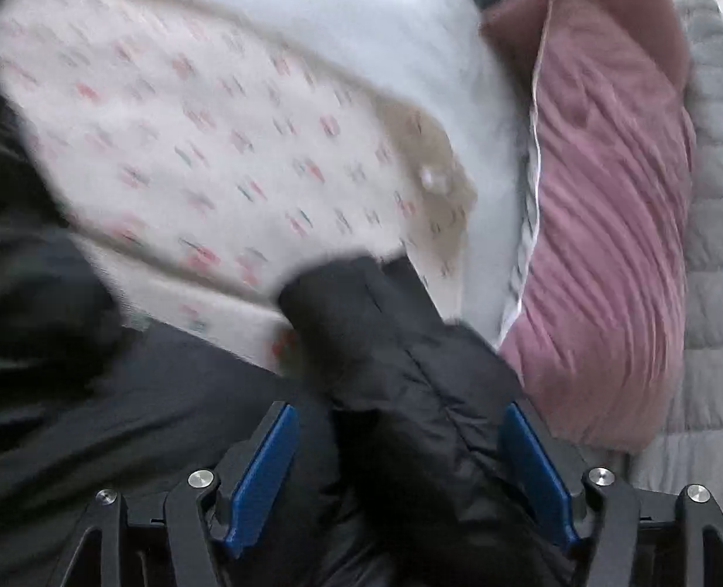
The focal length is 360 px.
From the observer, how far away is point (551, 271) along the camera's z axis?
0.283m

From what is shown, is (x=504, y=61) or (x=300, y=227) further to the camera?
(x=504, y=61)

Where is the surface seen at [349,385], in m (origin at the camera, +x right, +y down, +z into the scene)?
(-0.005, 0.034, 0.132)

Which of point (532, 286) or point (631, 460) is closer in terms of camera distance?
point (532, 286)

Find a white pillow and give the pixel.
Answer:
[298,0]

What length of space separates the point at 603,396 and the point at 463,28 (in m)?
0.516

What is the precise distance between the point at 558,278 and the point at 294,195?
0.225m

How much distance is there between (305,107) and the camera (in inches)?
8.36

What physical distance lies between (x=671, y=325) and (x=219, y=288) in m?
0.426

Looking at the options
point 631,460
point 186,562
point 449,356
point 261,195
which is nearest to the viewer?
point 186,562

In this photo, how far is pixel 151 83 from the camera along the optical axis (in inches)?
5.88

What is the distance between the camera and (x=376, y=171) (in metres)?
0.240

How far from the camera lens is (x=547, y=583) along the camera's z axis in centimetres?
7.4

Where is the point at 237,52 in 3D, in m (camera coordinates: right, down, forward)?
(-0.084, -0.155, 0.186)

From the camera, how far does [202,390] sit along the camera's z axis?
12.9cm

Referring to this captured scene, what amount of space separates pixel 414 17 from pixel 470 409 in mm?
430

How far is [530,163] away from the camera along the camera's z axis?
0.356m

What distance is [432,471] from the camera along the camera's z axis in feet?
0.344
